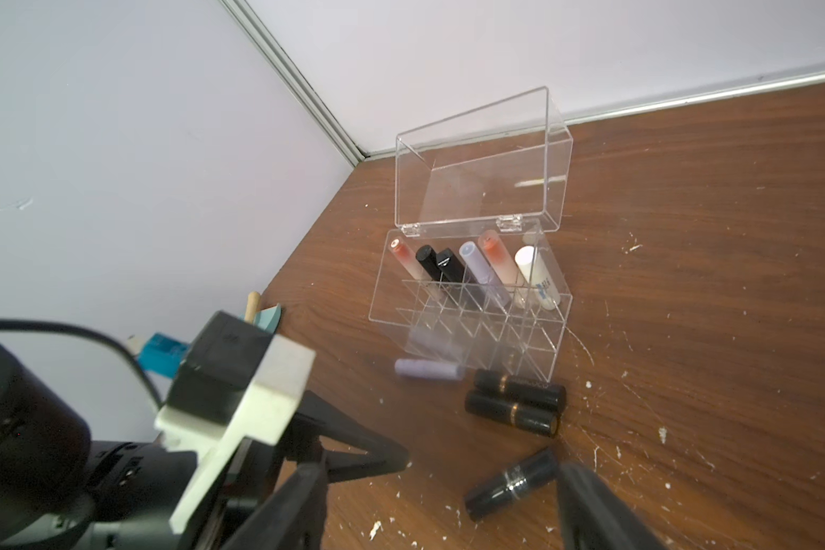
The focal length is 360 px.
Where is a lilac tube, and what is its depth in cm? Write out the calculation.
Position in the image: (474, 258)
Endpoints: (463, 244), (506, 306)
Apparent size = sqrt((506 - 463)**2 + (306 - 244)**2) = 75 px
Real size ~ 7.7 cm
Distance = focal length * real size / apparent size = 360 * 7.7 / 75 = 37.0 cm
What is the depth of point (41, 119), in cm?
53.1
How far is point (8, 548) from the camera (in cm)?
15.2
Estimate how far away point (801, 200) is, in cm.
28.8
